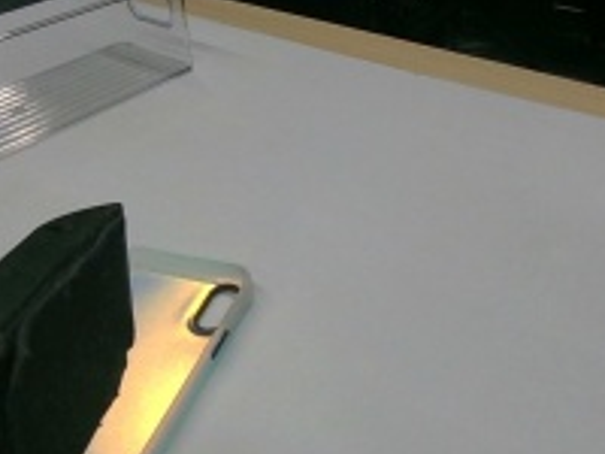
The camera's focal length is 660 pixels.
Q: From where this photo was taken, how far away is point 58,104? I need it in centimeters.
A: About 45.9 cm from the camera.
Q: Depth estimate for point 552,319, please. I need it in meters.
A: Maybe 0.286 m.
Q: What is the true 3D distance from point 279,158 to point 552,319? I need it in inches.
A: Looks like 7.3 in.
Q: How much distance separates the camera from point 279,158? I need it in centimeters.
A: Around 40.0 cm.
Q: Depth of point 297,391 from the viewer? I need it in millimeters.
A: The depth is 262 mm.
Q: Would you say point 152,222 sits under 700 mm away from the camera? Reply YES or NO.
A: YES
